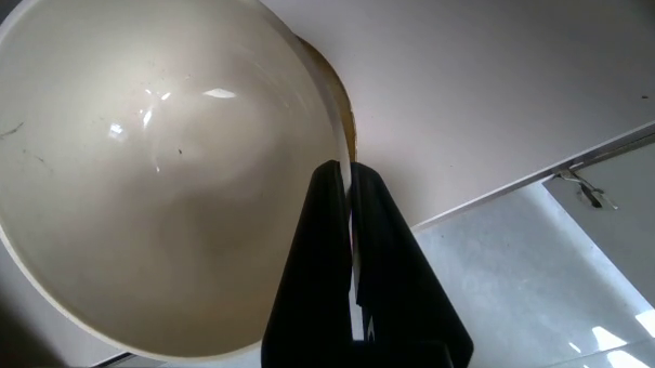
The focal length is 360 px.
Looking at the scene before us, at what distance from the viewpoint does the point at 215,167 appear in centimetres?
19.1

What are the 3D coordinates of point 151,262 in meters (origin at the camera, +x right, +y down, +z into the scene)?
(-0.092, 0.041, 0.182)

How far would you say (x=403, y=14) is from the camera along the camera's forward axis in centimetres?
19.2

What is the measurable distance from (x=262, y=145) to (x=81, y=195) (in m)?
0.094

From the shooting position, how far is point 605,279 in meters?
0.476

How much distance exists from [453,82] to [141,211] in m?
0.176

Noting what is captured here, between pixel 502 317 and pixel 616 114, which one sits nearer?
pixel 616 114

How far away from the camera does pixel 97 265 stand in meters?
0.172

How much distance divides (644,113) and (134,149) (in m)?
0.236

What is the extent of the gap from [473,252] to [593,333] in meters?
0.178

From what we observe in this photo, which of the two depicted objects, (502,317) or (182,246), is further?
(502,317)

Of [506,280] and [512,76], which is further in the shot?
[506,280]

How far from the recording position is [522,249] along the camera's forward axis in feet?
1.671

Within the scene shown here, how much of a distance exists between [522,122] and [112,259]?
0.211 m

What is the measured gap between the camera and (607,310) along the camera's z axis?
0.475m

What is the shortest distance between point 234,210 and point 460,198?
11.7 centimetres

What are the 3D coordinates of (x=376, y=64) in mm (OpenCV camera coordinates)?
(27, -66, 196)

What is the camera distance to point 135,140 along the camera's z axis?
0.607 ft

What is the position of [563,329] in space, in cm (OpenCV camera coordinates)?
(32.4, 20.0, 49.1)

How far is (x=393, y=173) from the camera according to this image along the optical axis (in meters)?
0.189

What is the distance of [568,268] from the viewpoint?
49.0 cm
